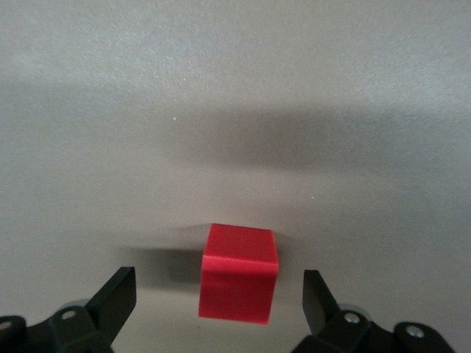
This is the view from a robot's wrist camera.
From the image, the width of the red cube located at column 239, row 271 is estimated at 0.033 metres.
